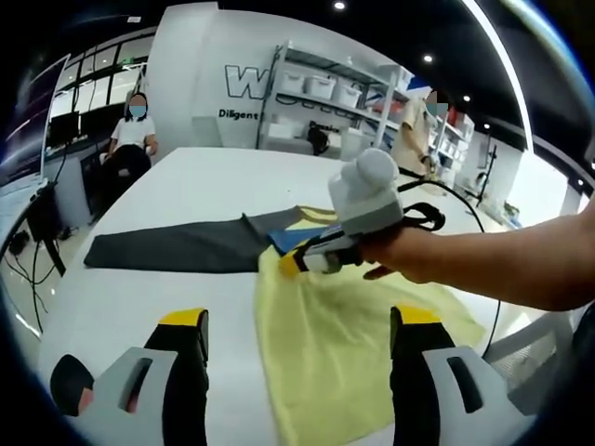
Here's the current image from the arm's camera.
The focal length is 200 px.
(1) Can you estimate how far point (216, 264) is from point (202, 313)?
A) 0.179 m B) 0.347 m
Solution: A) 0.179 m
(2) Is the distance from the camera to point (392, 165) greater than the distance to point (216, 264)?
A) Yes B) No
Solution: B) No
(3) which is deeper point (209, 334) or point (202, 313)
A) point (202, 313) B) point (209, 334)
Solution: B) point (209, 334)
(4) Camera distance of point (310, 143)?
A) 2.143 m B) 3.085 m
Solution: A) 2.143 m
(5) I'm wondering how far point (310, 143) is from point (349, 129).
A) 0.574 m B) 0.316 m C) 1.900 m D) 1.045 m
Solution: A) 0.574 m
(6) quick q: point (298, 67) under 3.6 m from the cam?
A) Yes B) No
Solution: A) Yes
